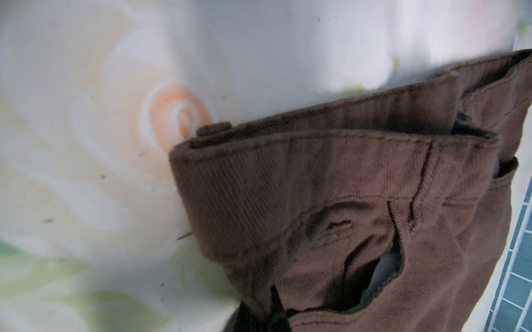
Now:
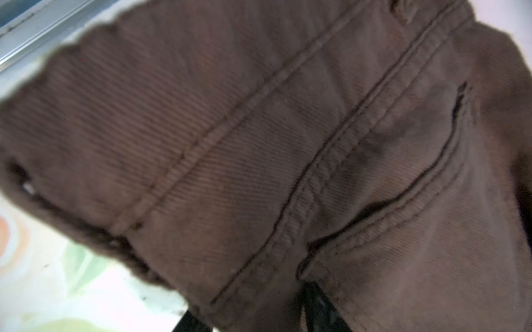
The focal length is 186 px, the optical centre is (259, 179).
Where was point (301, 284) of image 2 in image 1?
moved
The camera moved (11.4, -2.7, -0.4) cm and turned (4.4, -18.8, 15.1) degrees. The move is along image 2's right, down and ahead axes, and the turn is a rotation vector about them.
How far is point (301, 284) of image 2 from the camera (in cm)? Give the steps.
Match in image 1: it moved, so can't triangulate
Estimated depth ≈ 8.7 cm
